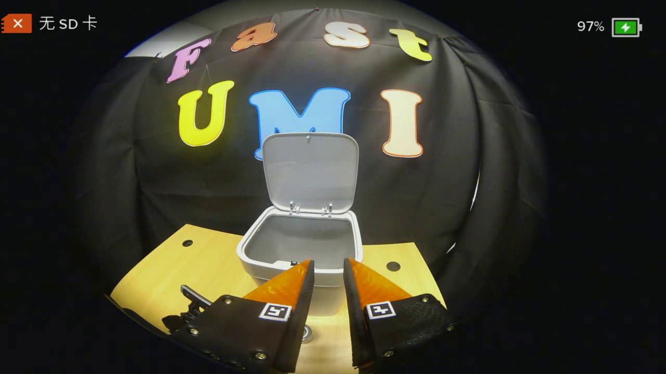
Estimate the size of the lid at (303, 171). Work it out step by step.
Real size ≈ 19.3 cm
Edges: (264, 171), (356, 173)
Size in the image = √((356 − 264)² + (173 − 171)²) = 92 px
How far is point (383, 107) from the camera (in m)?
0.51
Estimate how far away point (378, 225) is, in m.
0.68
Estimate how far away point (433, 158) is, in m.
0.58
